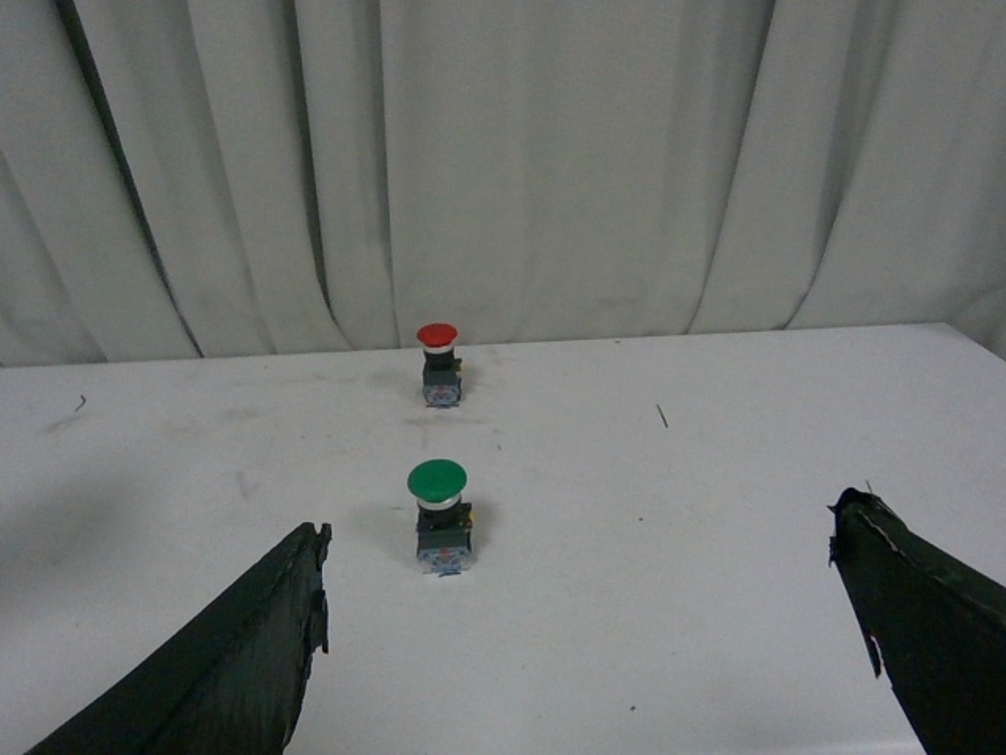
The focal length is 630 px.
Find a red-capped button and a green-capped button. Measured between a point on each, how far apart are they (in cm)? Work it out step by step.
Red-capped button: pixel (437, 334), depth ≈ 58.7 cm
Green-capped button: pixel (437, 478), depth ≈ 40.6 cm
Difference in the image plane ≈ 11.0 cm
Depth difference = 58.7 - 40.6 = 18.1 cm
Total distance = √(difference in the image plane² + depth difference²) = √(11.0² + 18.1²) = 21.2 cm
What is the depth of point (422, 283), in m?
0.666
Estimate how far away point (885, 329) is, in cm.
72.7
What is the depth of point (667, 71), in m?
0.553
